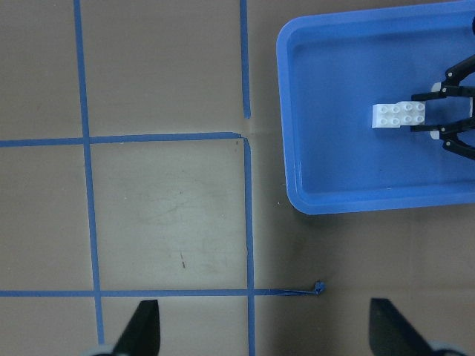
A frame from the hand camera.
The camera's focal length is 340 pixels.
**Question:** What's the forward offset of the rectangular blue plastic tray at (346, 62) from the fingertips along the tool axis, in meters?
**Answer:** That'd be 0.346 meters.

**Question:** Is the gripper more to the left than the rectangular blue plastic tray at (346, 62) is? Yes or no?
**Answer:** yes

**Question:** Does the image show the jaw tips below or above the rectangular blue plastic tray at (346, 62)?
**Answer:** The jaw tips appear below the rectangular blue plastic tray at (346, 62) in the image.

